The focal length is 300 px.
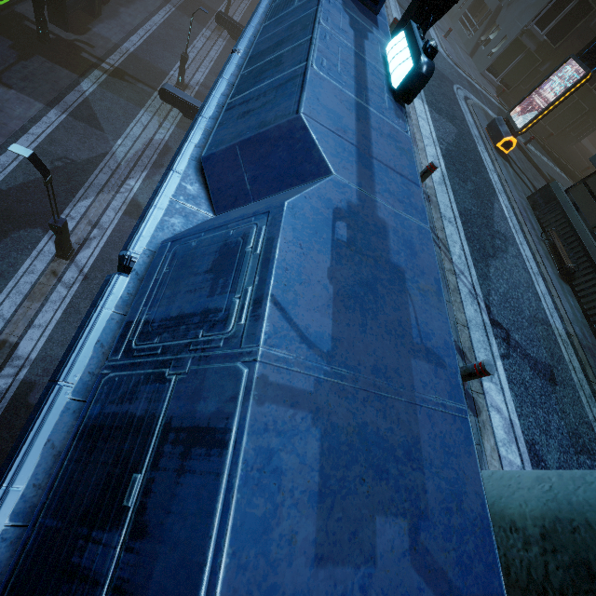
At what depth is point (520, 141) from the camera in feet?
55.1

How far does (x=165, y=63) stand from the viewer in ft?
79.2

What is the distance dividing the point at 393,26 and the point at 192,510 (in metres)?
17.8

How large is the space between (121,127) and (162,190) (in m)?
20.4

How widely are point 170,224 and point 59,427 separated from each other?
139cm

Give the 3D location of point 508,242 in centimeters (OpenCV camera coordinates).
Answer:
(622, -163, 878)

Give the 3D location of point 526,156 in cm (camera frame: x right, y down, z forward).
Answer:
(1201, -741, 1566)

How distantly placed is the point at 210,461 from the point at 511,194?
45.5 feet

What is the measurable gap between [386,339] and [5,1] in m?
34.4

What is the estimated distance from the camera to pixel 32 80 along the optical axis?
17.5m

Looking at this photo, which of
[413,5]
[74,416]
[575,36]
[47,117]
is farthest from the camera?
[575,36]

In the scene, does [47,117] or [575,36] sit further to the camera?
[575,36]

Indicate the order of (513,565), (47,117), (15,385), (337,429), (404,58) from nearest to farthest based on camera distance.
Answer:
1. (337,429)
2. (513,565)
3. (404,58)
4. (15,385)
5. (47,117)

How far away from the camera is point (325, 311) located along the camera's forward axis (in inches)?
55.0

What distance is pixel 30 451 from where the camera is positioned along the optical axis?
2.27 m

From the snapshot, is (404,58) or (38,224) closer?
(404,58)

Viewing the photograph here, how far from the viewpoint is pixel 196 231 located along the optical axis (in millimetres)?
1849

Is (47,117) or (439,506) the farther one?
(47,117)

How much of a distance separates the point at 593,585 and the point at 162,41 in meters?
35.6

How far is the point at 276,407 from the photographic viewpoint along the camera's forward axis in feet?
3.53

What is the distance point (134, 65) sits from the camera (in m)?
22.3

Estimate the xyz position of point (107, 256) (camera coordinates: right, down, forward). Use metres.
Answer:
(-9.64, -2.10, 15.08)

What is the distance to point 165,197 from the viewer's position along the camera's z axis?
3883 mm
